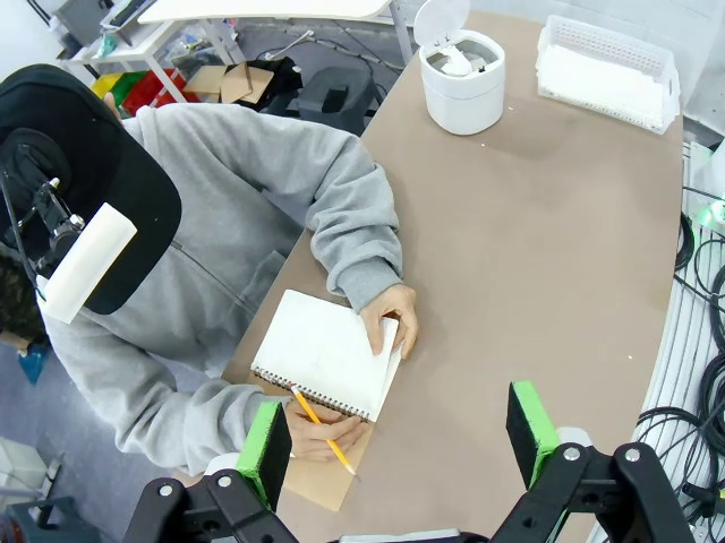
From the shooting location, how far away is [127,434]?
52.1 centimetres

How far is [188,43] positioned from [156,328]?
8.769 feet

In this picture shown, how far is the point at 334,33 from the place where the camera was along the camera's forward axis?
2.278 m

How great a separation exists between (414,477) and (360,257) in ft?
1.015

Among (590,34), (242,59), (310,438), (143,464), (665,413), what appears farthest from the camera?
(242,59)

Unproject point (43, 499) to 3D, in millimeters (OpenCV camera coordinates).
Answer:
(-1700, 1191, 1466)

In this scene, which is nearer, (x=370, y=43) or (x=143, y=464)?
(x=143, y=464)

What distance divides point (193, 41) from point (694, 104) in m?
3.069

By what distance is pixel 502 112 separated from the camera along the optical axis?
685mm

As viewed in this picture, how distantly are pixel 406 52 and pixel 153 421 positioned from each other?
4.513 feet

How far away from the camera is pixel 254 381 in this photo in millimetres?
595

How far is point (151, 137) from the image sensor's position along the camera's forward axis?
492 mm

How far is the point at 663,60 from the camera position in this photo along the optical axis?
589 millimetres

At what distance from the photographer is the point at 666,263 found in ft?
1.686

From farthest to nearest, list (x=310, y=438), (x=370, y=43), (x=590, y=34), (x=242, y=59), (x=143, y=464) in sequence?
(x=370, y=43) > (x=242, y=59) > (x=143, y=464) > (x=590, y=34) > (x=310, y=438)

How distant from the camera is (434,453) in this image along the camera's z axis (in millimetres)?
501

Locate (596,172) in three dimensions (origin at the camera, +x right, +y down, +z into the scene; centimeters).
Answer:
(39.7, -17.7, 59.8)

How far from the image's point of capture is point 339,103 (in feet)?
4.943

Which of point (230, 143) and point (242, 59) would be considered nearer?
point (230, 143)

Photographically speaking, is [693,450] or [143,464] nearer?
[693,450]

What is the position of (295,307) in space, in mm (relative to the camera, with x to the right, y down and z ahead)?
(-102, 46, 627)

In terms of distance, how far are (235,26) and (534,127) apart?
276.1 centimetres

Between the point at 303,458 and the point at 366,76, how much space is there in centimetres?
143.7
